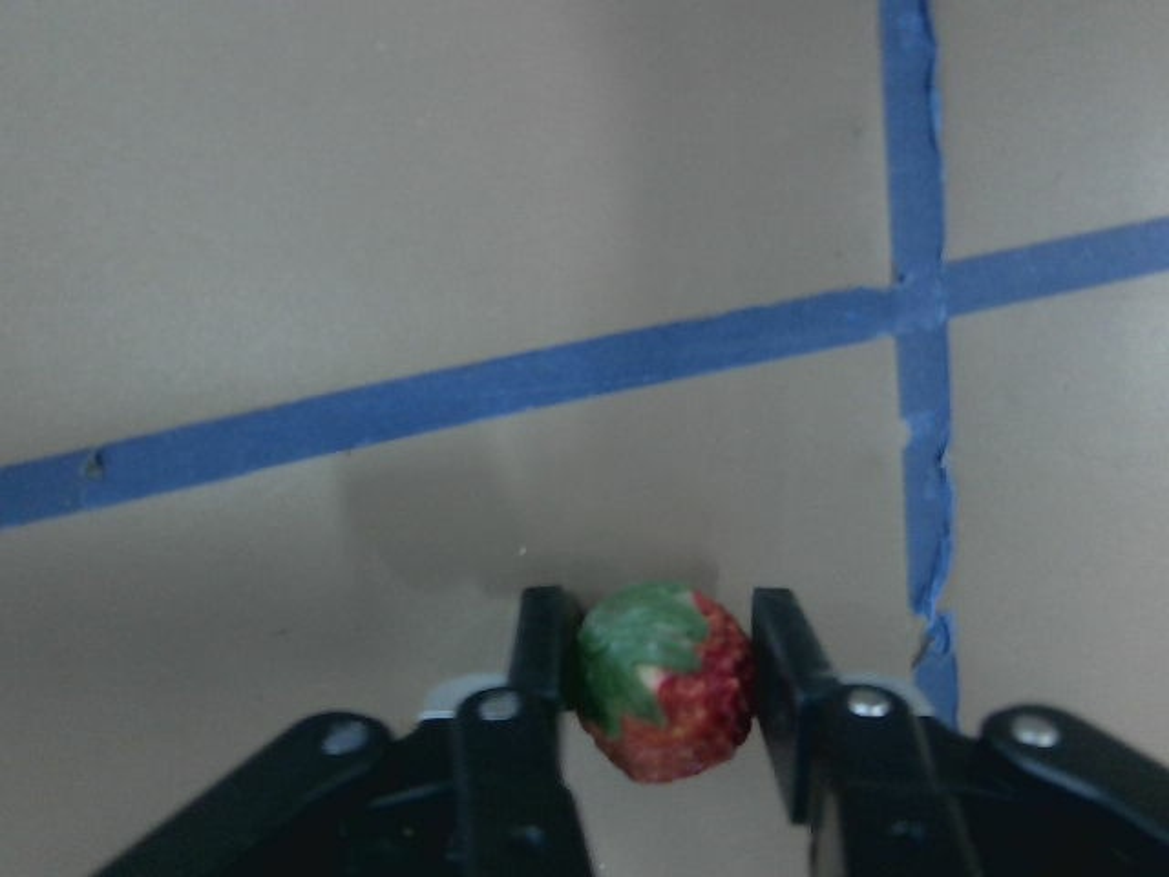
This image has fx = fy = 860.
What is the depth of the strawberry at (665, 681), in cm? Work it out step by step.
Actual span ≈ 3.0 cm
Edge pixels: (665, 583), (665, 781)
Span in the image = 781 - 583 = 198 px
Depth = focal length × actual span / span in the image = 860 × 3.0 / 198 = 13.0 cm
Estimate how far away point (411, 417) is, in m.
0.138
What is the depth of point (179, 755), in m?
0.150
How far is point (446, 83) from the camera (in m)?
0.124
